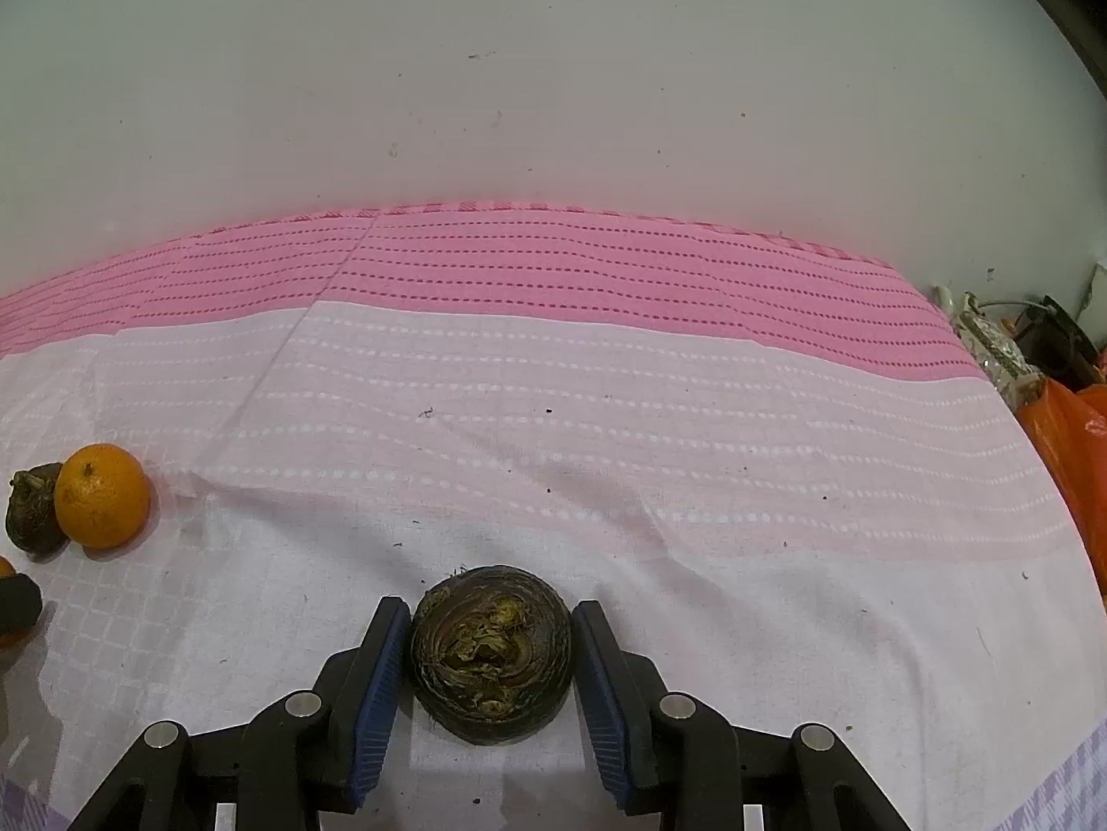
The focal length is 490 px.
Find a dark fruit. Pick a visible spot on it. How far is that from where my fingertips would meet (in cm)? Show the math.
Where the fingertips would meet: pixel (489, 622), depth ≈ 12.9 cm
Dark fruit: pixel (492, 645), depth ≈ 9.7 cm
Ahead = object depth - fingertip depth = 9.7 - 12.9 = -3.2 cm
Right of the fingertips ≈ 0.0 cm
Down from the fingertips ≈ -0.4 cm
Distance = sqrt(ahead^2 + right^2 + down^2) = sqrt((-3.2)^2 + 0.0^2 + (-0.4)^2) = 3.2 cm
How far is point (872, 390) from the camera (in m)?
0.203
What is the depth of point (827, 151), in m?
0.242
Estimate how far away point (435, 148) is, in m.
0.284
